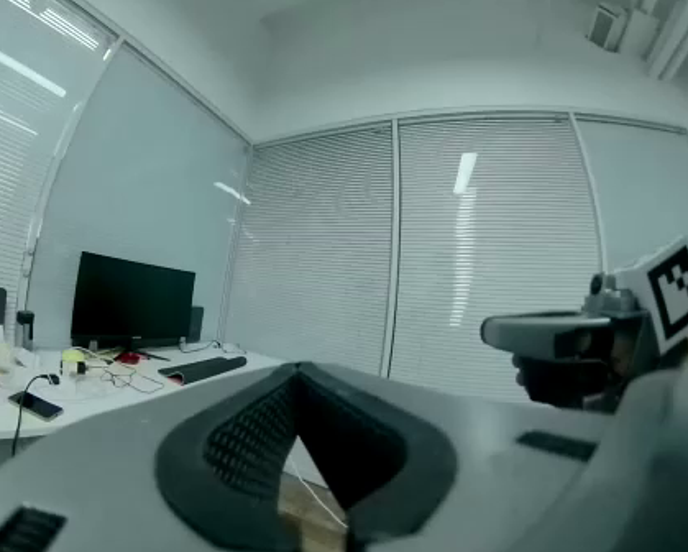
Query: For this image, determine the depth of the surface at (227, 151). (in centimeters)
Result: 168.7
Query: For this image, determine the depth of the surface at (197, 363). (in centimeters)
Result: 108.8
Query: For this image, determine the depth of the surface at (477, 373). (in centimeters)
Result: 136.2
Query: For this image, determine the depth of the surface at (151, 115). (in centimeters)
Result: 101.6
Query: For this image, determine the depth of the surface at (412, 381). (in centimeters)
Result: 143.8
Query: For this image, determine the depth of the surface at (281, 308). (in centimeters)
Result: 167.1
